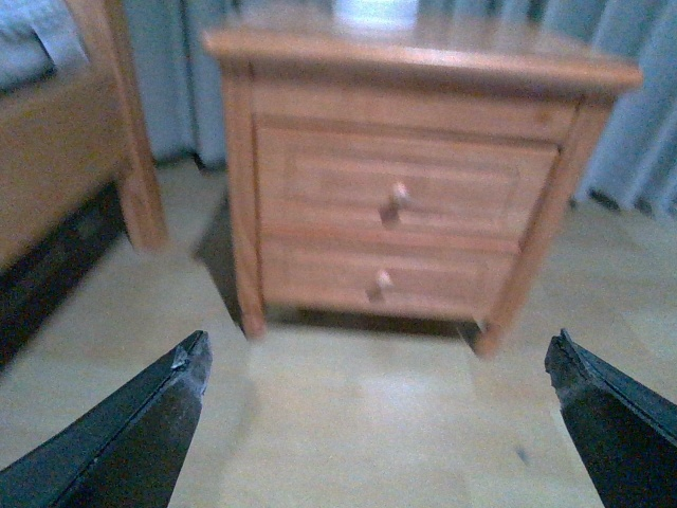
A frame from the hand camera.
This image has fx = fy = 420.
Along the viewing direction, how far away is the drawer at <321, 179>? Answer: Around 21.6 inches.
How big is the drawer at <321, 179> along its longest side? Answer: Around 14.4 inches, longest side.
